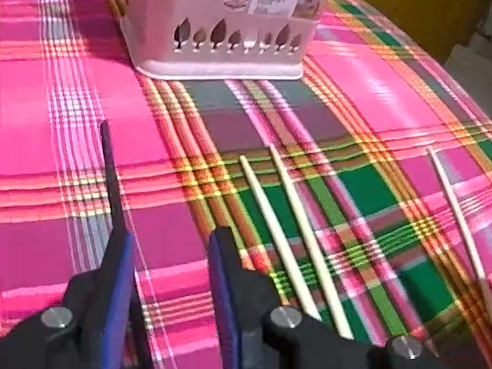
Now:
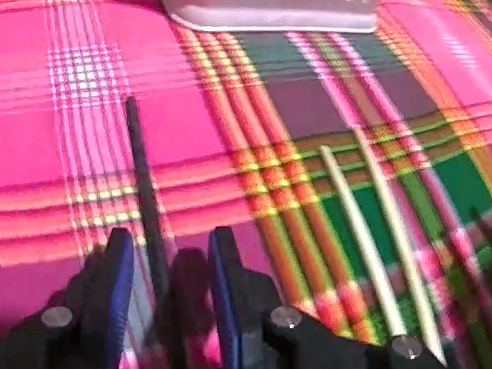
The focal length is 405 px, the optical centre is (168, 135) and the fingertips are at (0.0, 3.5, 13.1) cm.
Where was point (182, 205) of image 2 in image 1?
[136, 190]
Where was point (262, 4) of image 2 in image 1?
[205, 59]
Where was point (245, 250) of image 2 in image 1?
[179, 220]
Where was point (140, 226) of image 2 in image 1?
[107, 202]
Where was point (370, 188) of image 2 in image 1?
[279, 186]
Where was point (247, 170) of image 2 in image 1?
[184, 170]
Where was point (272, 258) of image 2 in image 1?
[199, 228]
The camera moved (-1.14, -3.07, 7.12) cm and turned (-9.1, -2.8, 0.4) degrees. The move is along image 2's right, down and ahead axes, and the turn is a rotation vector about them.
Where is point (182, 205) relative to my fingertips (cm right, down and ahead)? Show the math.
In image 1: (136, 190)
Lens distortion: small
Corrected for the turn = (136, 190) rotated by (9.1, 2.8, -0.4) degrees = (156, 125)
Disparity in y = 125 - 205 = -80 px
Pixels from centre = 125 - 135 = -10 px
Depth = (focal length · move down - pixels from centre · move ahead) / disparity = (405 · (-3.07) - (-10) · 7.12) / (-80) = (-1243.35 - (-71.2)) / (-80) = -1172.15 / (-80) = 14.7 cm
Right of the camera = (x - centre x) · depth / focal length = (182 - 168) · 14.7 / 405 = 0.5 cm
Down from the camera = (y - centre y) · depth / focal length = (205 - 135) · 14.7 / 405 = 2.5 cm
From the fingertips = (right, down, depth) - fingertips = (0.5, 2.5, 14.7) - (0.0, 3.5, 13.1) = (0.5, -1.0, 1.6) cm
Would the fingertips close on that exact spot? no
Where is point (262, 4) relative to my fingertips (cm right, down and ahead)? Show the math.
In image 1: (205, 59)
Lens distortion: too large to triangulate
Estimated depth ≈ 21.1 cm
Right of the camera ≈ 5.2 cm
Down from the camera ≈ -7.2 cm
From the fingertips = (right, down, depth) - fingertips = (5.2, -7.2, 21.1) - (0.0, 3.5, 13.1) = (5.2, -10.7, 8.0) cm
Would the fingertips close on that exact spot? no
